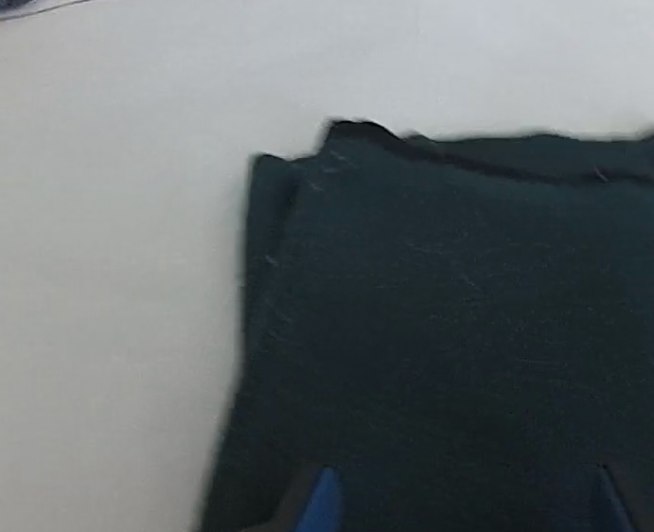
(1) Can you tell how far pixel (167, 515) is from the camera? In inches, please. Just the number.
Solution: 5.8
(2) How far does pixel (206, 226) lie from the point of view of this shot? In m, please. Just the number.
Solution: 0.242
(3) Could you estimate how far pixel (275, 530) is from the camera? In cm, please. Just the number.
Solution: 9.3
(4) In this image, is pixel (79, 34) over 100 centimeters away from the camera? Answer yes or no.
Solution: no
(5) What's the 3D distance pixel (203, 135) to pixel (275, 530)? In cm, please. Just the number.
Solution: 24.2
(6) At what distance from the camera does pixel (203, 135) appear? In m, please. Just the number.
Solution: 0.299
